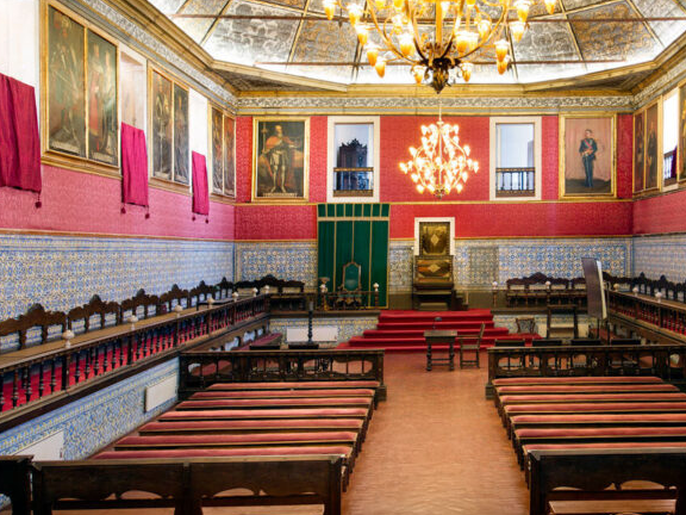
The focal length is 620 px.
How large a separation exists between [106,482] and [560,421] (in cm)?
449

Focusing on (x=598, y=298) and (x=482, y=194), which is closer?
(x=598, y=298)

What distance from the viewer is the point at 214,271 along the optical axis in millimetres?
18290

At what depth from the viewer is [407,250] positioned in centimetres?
1959

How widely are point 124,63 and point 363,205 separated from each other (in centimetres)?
868

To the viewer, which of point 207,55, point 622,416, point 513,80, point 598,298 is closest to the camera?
point 622,416

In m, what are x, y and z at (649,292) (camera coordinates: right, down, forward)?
(8.59, 1.00, 16.27)

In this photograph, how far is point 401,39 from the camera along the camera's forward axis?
8358 mm

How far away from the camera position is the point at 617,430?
19.8 feet

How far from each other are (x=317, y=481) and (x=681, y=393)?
6079mm

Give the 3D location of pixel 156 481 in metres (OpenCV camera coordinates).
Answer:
(-1.15, 1.40, 4.20)

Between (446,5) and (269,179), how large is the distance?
12.6 meters

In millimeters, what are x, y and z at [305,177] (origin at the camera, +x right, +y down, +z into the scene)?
(-1119, -2602, 19951)

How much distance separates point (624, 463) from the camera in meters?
3.86

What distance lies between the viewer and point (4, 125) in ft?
30.0

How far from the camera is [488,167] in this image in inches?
757

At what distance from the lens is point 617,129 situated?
60.5 feet

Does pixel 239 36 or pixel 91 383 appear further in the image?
pixel 239 36

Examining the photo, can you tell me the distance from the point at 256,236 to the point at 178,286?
4992 millimetres

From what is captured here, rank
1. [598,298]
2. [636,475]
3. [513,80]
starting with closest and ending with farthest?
1. [636,475]
2. [598,298]
3. [513,80]

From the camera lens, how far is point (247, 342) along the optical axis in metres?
15.3

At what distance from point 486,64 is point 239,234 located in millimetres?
9418
